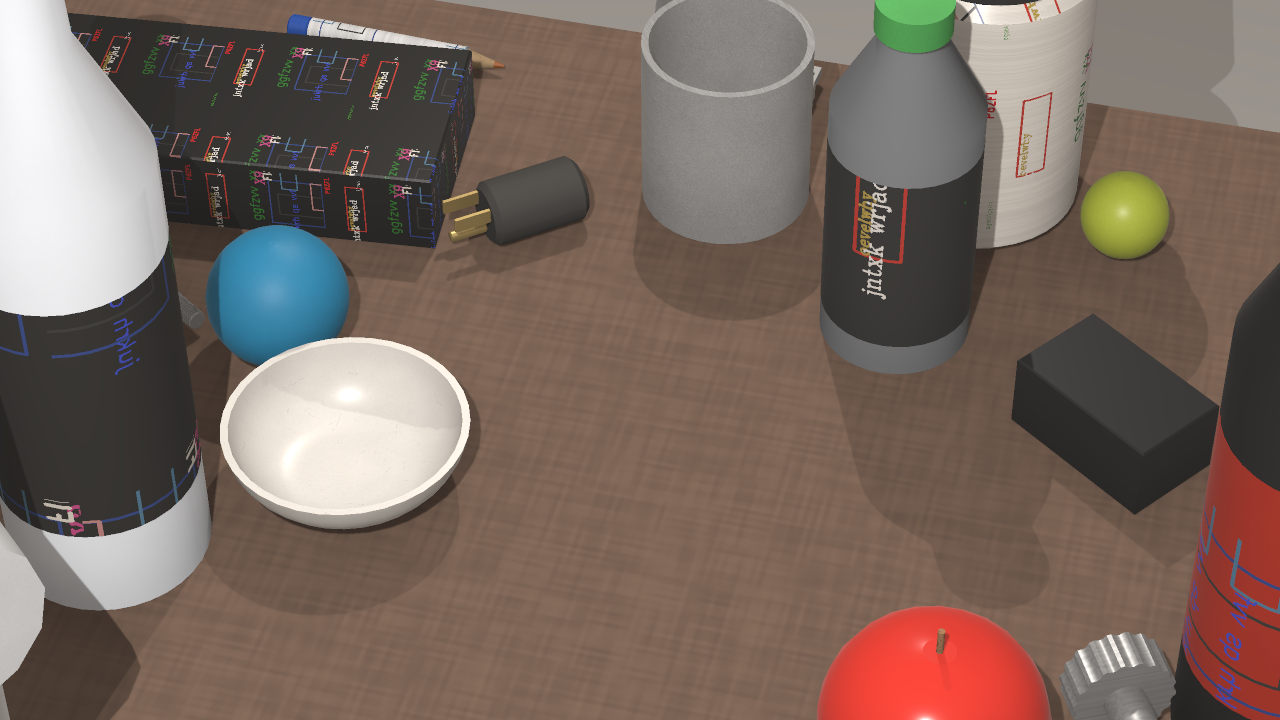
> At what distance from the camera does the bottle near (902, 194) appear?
4.0 feet
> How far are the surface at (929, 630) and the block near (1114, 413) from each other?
0.6 feet
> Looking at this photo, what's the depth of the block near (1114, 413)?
4.0 feet
